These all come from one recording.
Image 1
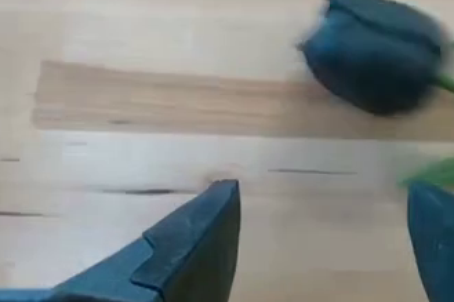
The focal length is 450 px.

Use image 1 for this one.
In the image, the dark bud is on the right.
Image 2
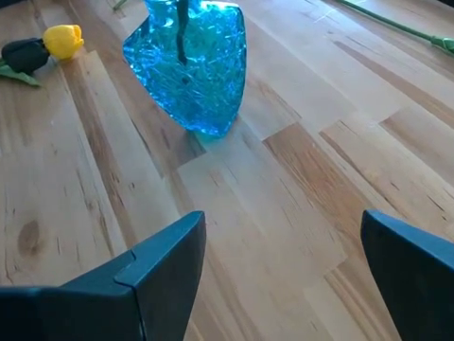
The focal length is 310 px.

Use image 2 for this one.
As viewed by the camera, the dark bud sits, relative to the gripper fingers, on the left.
